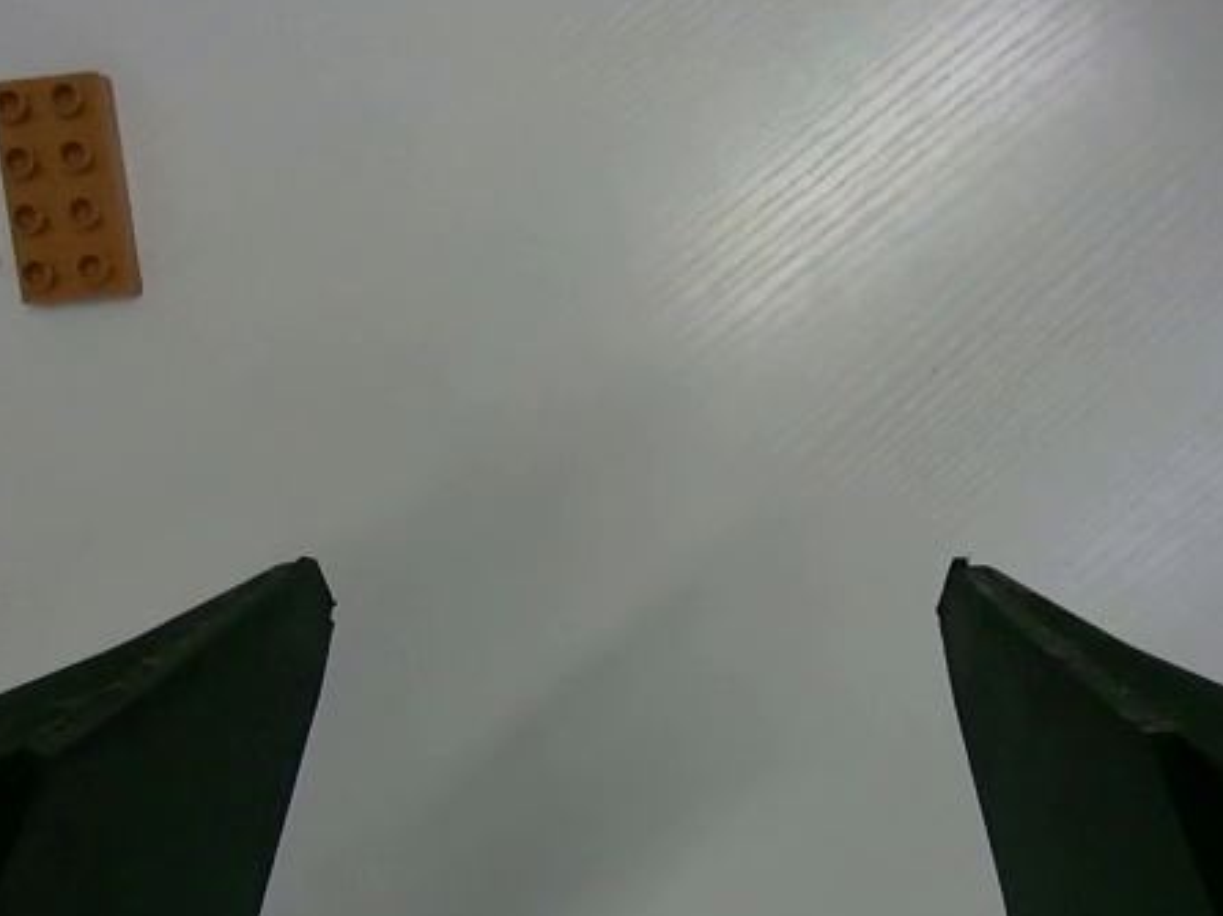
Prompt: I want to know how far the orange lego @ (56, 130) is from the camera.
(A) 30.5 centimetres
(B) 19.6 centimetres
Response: (A)

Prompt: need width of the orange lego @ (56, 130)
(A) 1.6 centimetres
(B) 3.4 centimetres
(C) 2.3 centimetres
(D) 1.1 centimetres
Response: (B)

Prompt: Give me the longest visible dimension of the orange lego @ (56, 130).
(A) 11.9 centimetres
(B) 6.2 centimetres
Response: (B)

